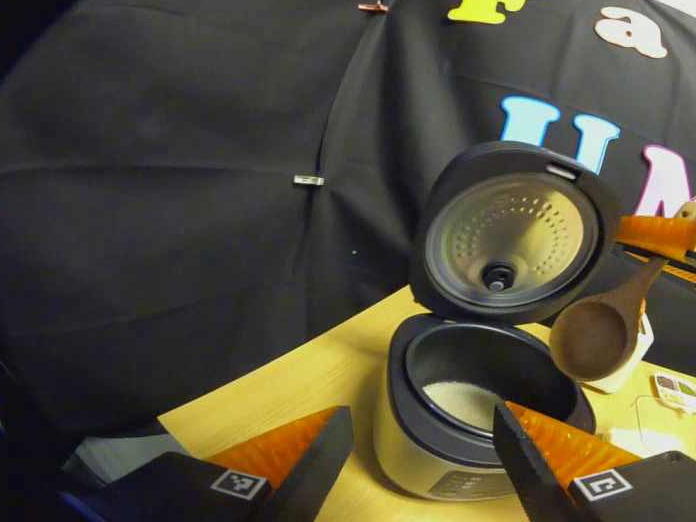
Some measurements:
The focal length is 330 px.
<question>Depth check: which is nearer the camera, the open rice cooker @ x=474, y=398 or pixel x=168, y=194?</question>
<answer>the open rice cooker @ x=474, y=398</answer>
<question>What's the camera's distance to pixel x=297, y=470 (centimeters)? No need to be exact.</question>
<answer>9 centimeters</answer>
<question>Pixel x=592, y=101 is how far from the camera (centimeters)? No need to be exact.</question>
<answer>56 centimeters</answer>
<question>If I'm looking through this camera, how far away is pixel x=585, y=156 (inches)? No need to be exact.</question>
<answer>24 inches</answer>
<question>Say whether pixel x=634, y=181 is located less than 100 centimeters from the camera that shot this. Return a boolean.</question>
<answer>true</answer>
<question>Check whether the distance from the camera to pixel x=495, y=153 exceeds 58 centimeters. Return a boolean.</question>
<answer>false</answer>
